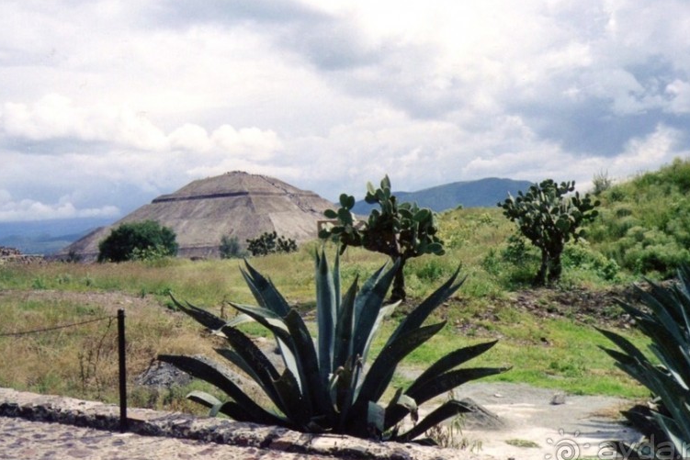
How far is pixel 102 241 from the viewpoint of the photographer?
48.2 m

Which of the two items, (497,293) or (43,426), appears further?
(497,293)

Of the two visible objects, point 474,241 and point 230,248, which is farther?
point 230,248

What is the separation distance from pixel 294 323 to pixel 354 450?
90 cm

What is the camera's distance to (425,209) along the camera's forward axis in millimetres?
15208

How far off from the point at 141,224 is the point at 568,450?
46.0 metres

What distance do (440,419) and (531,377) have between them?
507 cm

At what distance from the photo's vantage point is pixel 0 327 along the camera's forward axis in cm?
1017

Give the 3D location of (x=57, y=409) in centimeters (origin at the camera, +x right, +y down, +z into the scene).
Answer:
(-203, 127, 561)

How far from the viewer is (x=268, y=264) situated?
2281 cm

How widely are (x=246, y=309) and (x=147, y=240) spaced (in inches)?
1718

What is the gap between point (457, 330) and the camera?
41.9ft

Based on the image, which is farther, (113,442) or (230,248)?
(230,248)

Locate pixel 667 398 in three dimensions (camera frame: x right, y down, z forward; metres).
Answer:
(1.44, 0.75, 3.51)

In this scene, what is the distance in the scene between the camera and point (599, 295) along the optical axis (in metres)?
15.8

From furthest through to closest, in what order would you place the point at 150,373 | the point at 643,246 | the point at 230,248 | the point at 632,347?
the point at 230,248, the point at 643,246, the point at 150,373, the point at 632,347

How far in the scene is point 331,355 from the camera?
5.45 meters

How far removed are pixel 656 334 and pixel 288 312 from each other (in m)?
2.33

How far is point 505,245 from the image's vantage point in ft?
68.6

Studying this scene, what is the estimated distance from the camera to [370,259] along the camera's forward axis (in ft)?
71.8

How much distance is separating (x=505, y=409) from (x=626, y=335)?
21.2ft

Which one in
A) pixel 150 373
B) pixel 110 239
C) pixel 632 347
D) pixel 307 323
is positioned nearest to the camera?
pixel 632 347

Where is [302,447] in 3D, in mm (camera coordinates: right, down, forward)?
(-249, 1283, 4659)
